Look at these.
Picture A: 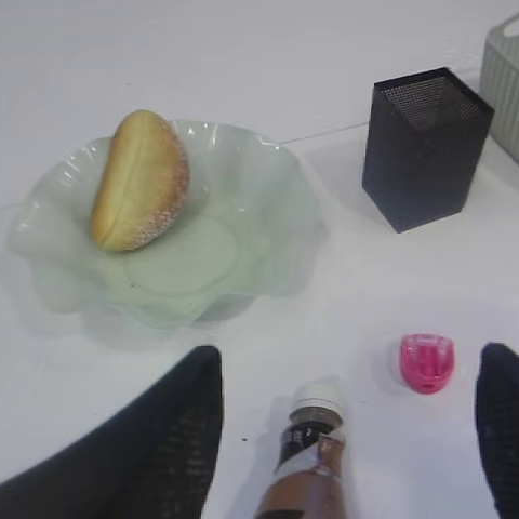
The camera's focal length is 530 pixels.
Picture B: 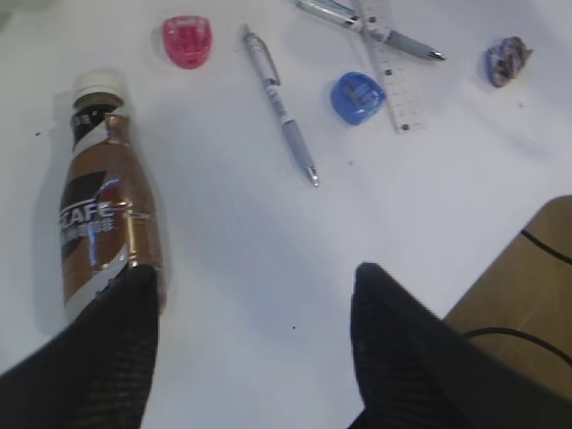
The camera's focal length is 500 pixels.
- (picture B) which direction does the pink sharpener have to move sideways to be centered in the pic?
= right
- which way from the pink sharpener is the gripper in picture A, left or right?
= left
